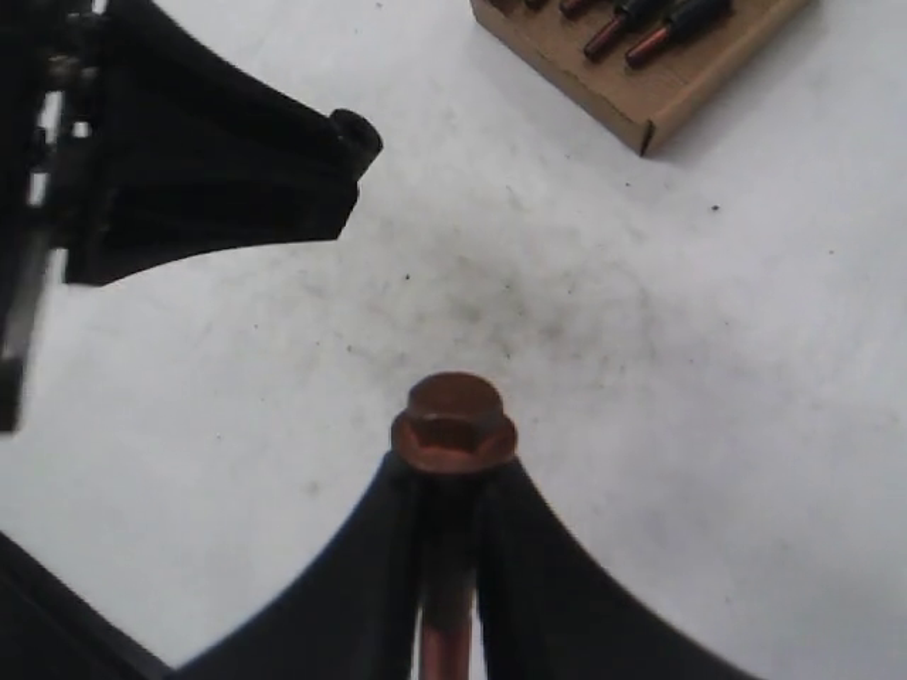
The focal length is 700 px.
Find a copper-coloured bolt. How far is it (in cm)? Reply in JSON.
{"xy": [455, 431], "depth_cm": 10.4}
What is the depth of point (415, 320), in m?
0.413
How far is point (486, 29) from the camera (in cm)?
45.2
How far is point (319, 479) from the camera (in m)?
0.400
